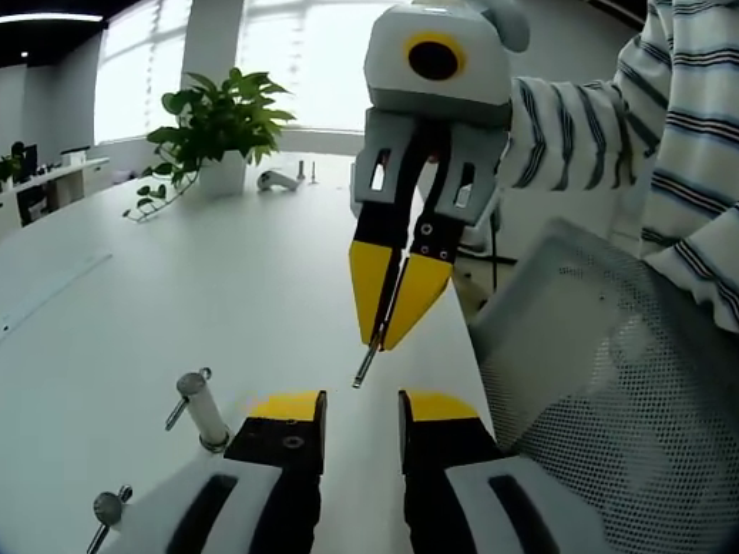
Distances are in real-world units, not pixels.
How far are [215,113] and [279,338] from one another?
2.091 ft

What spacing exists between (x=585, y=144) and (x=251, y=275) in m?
0.422

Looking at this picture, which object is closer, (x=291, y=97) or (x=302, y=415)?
(x=302, y=415)

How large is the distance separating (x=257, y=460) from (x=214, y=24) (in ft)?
10.143

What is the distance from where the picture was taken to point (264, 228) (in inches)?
21.50

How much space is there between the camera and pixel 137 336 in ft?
0.802

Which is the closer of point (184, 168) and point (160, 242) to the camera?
point (160, 242)

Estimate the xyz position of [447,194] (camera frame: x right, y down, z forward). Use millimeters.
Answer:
(39, -40, 140)

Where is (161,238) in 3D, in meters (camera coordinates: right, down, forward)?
(-0.383, -0.066, 0.459)

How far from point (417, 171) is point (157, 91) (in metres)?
3.409

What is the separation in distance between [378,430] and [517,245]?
8.000ft

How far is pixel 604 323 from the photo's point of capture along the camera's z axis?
0.199 metres

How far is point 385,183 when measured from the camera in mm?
147

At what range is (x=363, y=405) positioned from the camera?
22.9 centimetres

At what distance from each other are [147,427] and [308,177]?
3.220ft

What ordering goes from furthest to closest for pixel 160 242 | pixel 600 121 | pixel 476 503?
pixel 160 242 → pixel 600 121 → pixel 476 503

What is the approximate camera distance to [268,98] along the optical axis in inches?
26.42

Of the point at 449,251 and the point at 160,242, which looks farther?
the point at 160,242

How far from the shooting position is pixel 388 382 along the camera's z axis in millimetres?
254

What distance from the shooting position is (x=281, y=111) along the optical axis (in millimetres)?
661

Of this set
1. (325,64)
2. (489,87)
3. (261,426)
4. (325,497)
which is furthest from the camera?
(325,64)

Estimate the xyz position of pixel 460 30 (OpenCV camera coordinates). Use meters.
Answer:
(0.040, -0.103, 0.092)

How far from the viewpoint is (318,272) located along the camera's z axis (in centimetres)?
41.8
